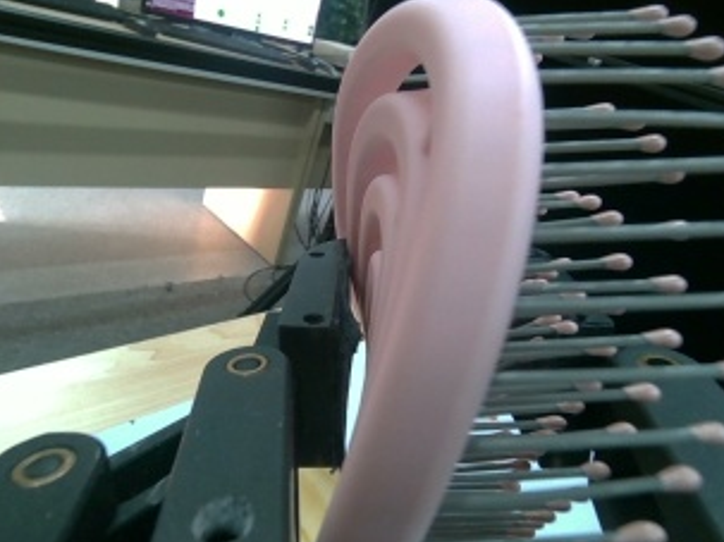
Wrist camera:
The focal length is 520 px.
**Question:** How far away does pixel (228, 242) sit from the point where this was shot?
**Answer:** That's 6.9 feet.

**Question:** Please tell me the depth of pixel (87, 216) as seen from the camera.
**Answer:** Roughly 6.3 feet from the viewpoint.

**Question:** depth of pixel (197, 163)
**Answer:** Somewhere near 5.3 feet.

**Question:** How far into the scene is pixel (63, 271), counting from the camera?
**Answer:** Roughly 5.2 feet from the viewpoint.

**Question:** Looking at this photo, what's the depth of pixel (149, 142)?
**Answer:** The camera is 4.9 feet from pixel (149, 142).

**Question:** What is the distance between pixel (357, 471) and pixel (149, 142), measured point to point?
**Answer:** Best guess: 5.3 feet.

